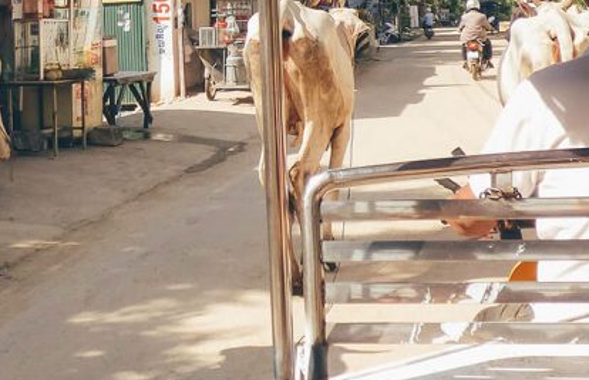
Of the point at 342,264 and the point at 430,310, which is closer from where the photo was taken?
the point at 342,264

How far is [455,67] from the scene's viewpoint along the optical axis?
1063 inches

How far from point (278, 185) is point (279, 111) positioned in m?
0.24

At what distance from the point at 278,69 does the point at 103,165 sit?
28.0 ft

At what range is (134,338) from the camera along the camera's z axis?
540cm

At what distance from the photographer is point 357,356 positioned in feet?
13.9

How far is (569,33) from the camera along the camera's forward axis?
8760mm

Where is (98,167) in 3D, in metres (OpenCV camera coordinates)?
(-2.30, -0.27, 11.01)

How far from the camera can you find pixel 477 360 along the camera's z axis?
2350mm

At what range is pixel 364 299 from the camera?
225cm

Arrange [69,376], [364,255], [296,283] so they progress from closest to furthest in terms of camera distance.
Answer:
[364,255]
[69,376]
[296,283]

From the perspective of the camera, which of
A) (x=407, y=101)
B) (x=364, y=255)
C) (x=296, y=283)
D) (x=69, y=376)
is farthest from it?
(x=407, y=101)

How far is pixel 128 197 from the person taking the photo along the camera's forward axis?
9.74m

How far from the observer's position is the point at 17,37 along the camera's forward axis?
12.0m

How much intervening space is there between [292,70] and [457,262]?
472cm

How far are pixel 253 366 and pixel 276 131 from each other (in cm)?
229

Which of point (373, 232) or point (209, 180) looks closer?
point (373, 232)

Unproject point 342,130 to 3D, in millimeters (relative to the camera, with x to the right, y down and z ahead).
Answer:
(355, -454, 7133)

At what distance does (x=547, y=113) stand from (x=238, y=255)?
15.6 feet

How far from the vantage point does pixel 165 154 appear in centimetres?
1229

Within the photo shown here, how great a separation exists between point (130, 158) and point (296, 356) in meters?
9.11

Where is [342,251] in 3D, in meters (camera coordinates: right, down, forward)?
(0.11, 0.14, 2.25)

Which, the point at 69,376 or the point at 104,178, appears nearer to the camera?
the point at 69,376
